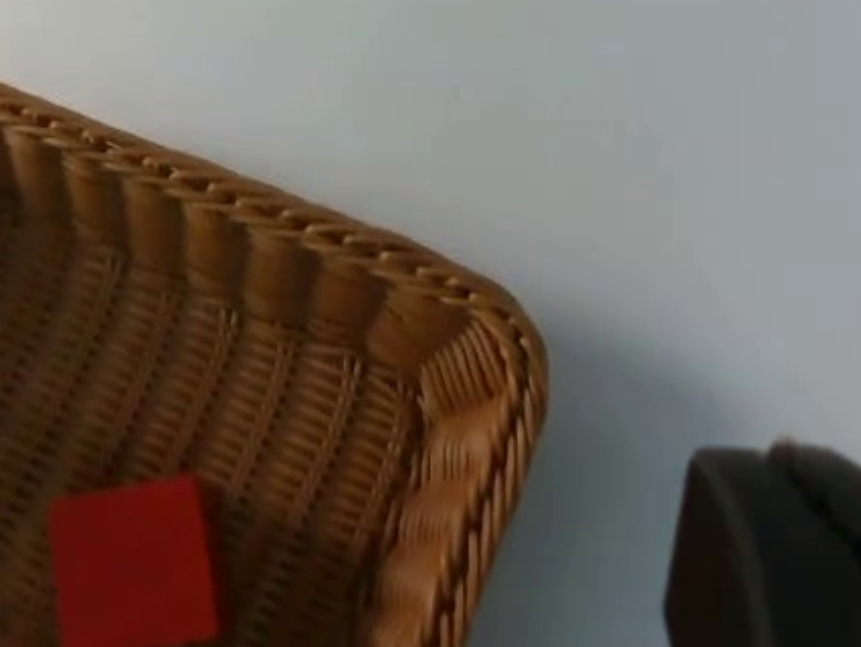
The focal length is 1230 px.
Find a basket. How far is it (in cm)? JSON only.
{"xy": [259, 271], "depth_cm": 44.6}
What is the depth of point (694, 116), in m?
0.48
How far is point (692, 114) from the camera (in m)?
0.48
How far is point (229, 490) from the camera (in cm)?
46.2
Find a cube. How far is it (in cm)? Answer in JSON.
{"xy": [136, 569], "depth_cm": 42.9}
